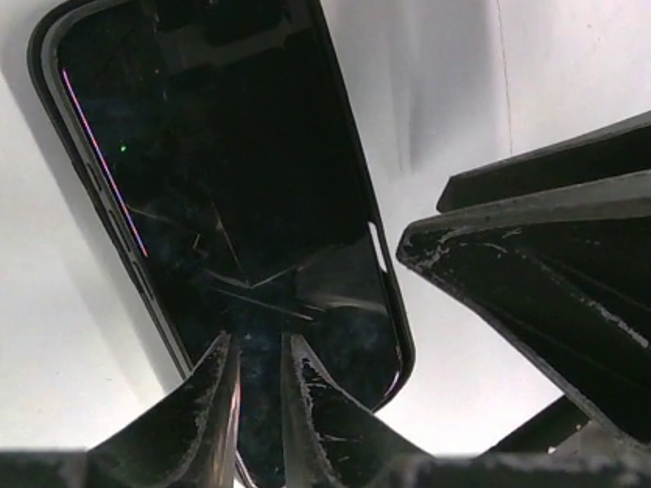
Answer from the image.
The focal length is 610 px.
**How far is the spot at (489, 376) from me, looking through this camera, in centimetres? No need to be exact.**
Looks like 26 centimetres.

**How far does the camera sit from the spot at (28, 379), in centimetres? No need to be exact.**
Close to 15 centimetres.

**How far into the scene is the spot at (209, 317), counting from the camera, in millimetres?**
Maybe 166 millimetres.

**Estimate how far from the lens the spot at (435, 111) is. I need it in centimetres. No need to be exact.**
Roughly 21 centimetres.

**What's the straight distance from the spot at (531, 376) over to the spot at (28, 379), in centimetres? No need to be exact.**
Best guess: 21 centimetres.

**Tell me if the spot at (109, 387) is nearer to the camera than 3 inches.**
Nope.

